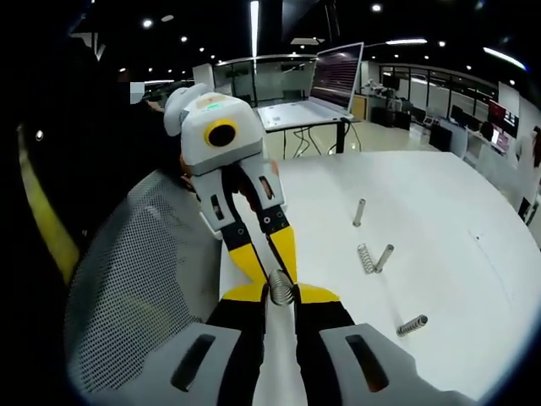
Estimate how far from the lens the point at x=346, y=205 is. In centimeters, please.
Depth: 37.0cm.

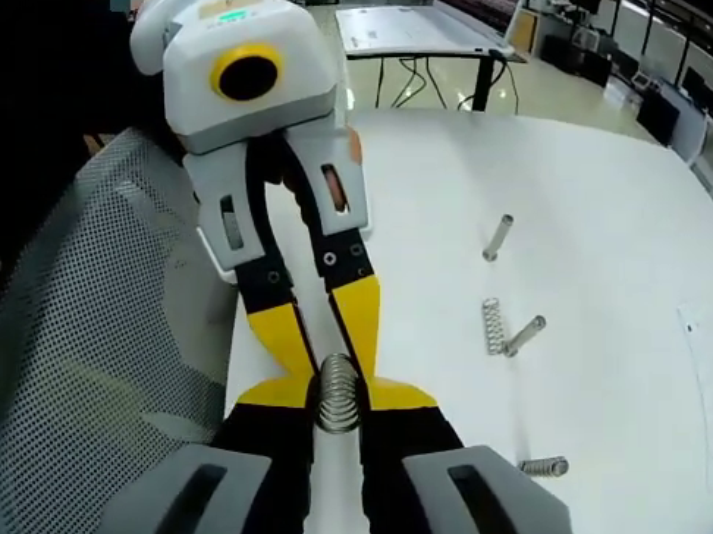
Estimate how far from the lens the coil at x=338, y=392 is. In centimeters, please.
Depth: 11.2cm.

